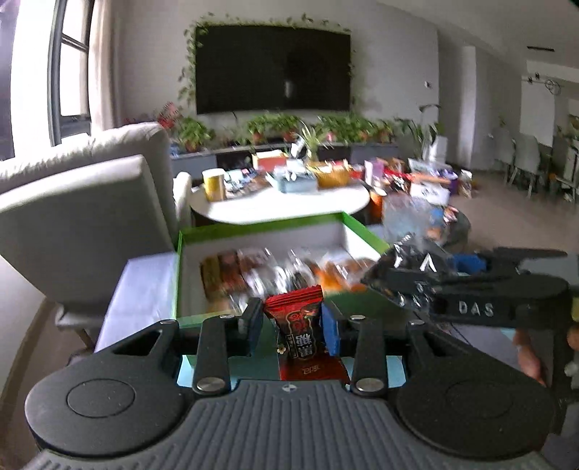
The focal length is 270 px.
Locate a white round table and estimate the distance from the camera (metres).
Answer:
(282,206), 0.968 metres

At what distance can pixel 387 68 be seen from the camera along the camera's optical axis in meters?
2.55

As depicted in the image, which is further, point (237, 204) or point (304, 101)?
point (304, 101)

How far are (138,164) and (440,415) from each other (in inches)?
23.56

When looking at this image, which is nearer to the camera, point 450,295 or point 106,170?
point 450,295

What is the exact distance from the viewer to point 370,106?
2.73 metres

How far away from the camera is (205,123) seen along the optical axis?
2338 millimetres

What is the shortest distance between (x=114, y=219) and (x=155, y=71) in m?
2.26

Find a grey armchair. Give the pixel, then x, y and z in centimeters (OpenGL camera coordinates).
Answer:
(83, 217), at (-46.8, 5.8, -48.6)

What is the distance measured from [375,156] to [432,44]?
1986 mm

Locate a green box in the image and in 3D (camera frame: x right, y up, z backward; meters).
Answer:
[261, 227], at (-0.045, 0.025, -0.440)

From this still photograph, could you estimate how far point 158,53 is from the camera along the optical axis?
1862 millimetres

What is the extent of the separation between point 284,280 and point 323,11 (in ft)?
9.98

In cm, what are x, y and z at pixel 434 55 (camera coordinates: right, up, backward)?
(196.7, 252.7, -262.4)

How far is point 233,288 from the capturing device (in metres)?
0.35

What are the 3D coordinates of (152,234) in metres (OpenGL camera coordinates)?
(-0.339, 0.020, -0.614)

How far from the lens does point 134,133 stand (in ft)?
1.76

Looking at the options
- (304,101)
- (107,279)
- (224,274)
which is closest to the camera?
(224,274)

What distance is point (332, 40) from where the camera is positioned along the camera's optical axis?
222.8 centimetres

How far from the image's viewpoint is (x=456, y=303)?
0.14 metres

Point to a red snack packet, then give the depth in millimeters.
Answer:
(300,325), 134 millimeters
